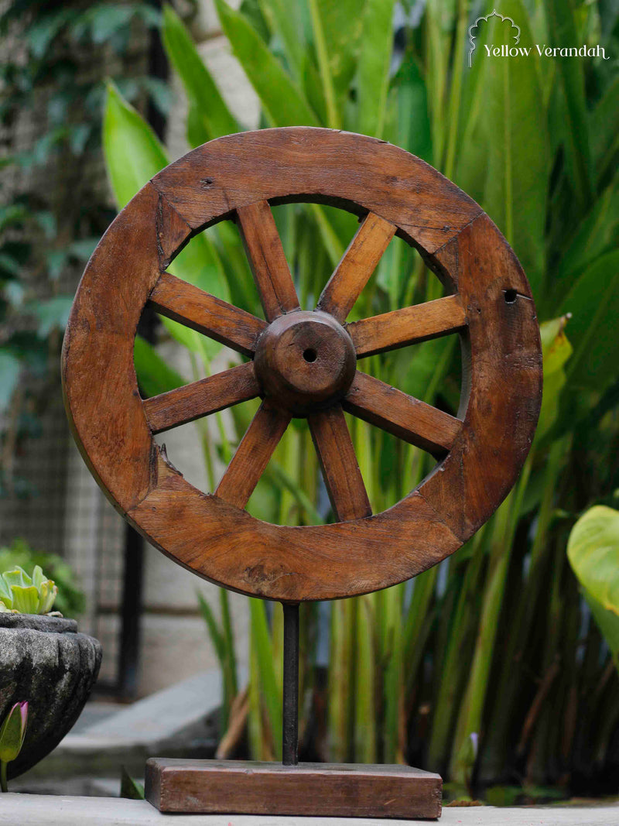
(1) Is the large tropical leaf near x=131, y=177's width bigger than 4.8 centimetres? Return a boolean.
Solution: true
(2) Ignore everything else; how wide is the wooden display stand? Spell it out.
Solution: thirty-eight centimetres
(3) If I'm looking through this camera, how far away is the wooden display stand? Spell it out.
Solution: one hundred five centimetres
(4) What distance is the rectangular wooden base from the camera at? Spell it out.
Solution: one hundred one centimetres
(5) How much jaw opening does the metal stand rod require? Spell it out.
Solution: one centimetre
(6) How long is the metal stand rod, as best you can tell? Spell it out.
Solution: thirteen centimetres
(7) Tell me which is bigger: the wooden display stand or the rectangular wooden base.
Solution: the wooden display stand
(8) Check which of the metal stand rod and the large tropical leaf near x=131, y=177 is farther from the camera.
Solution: the large tropical leaf
